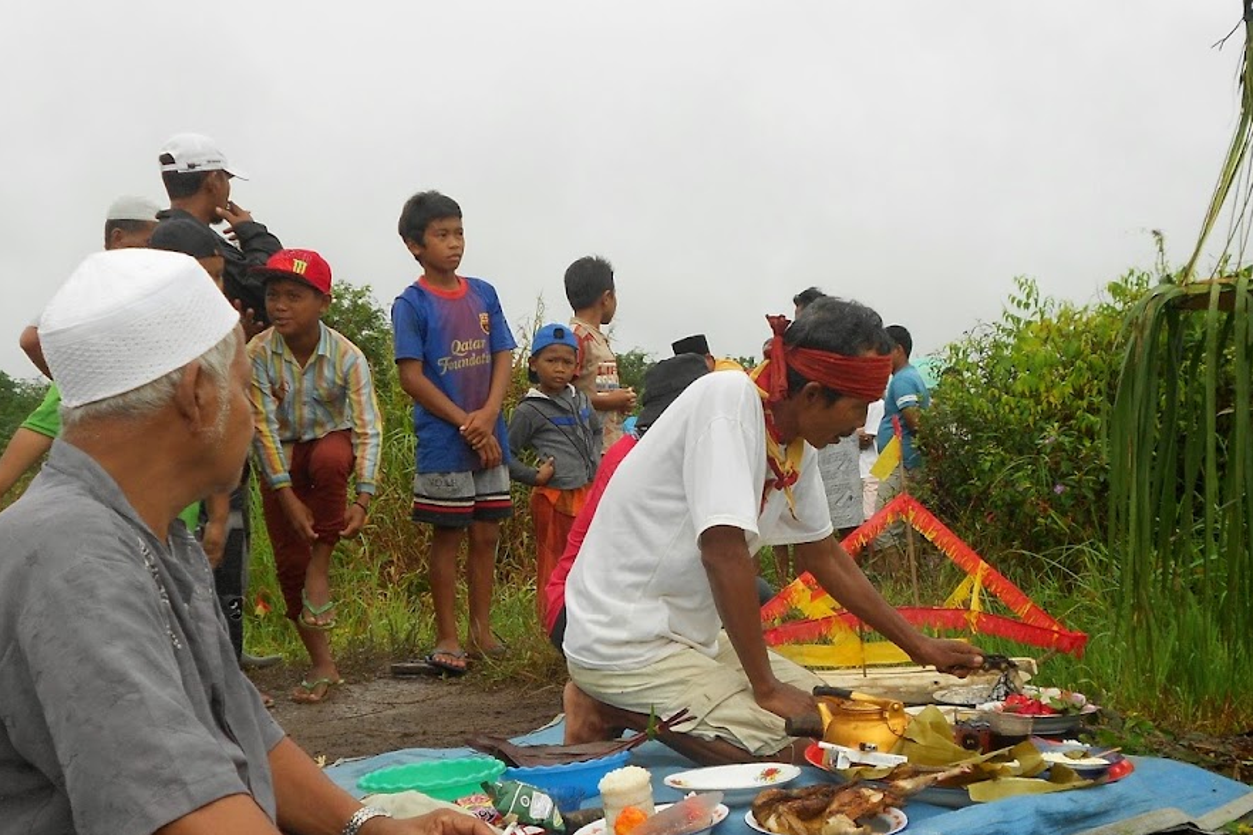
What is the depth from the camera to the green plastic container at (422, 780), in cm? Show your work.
Edge pixels: (356, 785), (504, 771)
Real size across the line of sight: about 38.8 cm
Size in the image = sqrt((504 - 356)^2 + (785 - 771)^2) = 149 px
Focal length: about 1300 px
Distance from the camera = focal length * real size / size in the image = 1300 * 38.8 / 149 = 338.5 cm
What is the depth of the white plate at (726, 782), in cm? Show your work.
Edge pixels: (663, 782), (800, 774)
Real size across the line of sight: about 34.1 cm
Size in the image = sqrt((800 - 663)^2 + (782 - 774)^2) = 137 px
Distance from the camera = focal length * real size / size in the image = 1300 * 34.1 / 137 = 323.6 cm
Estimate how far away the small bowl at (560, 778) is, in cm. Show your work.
Edge pixels: (504, 777), (630, 758)
Real size across the line of sight: about 32.3 cm
Size in the image = sqrt((630 - 504)^2 + (777 - 758)^2) = 127 px
Distance from the camera = focal length * real size / size in the image = 1300 * 32.3 / 127 = 330.6 cm
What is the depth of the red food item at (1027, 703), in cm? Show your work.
Edge pixels: (1001, 705), (1059, 712)
Real size across the line of sight: about 15.7 cm
Size in the image = sqrt((1059 - 1001)^2 + (712 - 705)^2) = 58 px
Distance from the camera = focal length * real size / size in the image = 1300 * 15.7 / 58 = 351.9 cm
